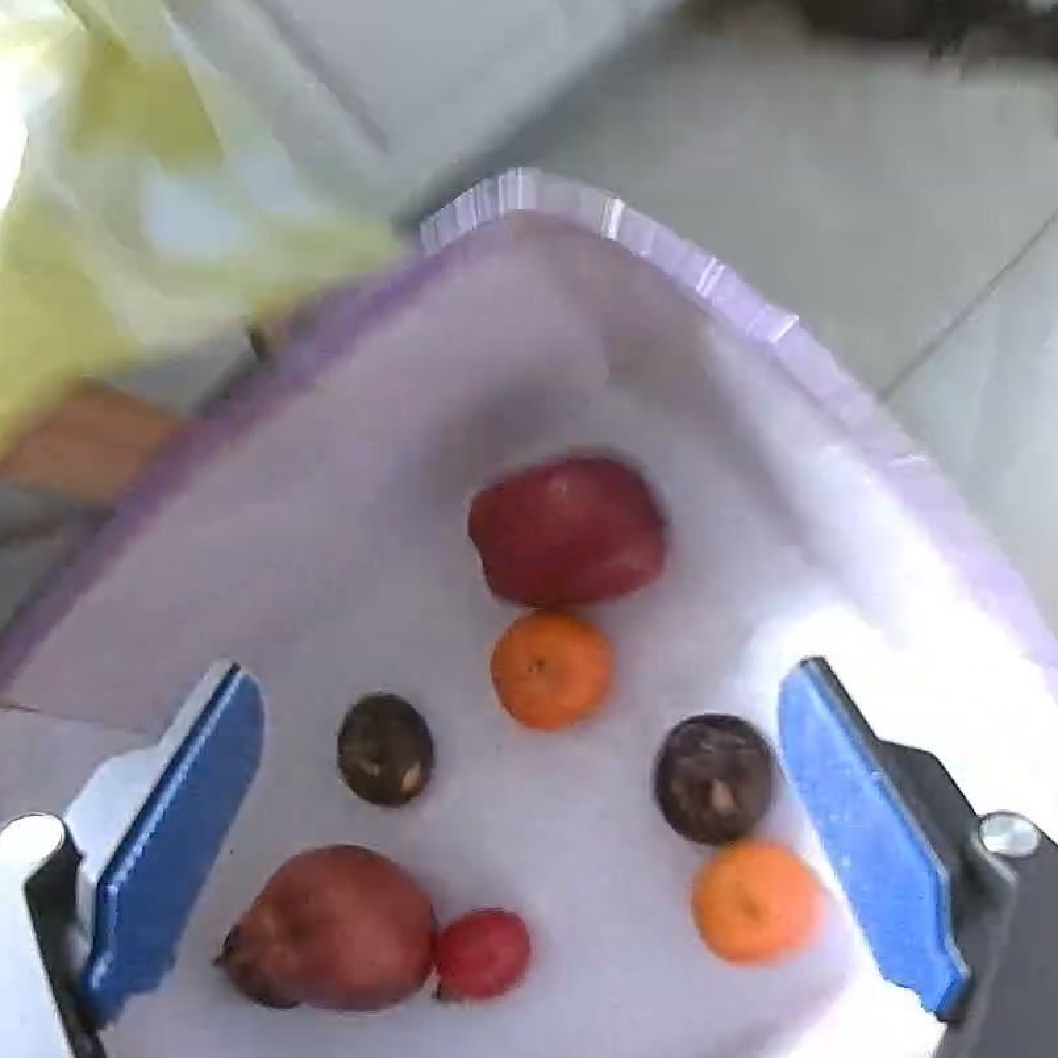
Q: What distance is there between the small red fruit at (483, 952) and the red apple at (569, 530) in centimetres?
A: 15.5 centimeters
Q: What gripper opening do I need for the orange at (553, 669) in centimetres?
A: 4.5 centimeters
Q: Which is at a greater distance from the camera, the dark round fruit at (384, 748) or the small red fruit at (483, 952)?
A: the dark round fruit
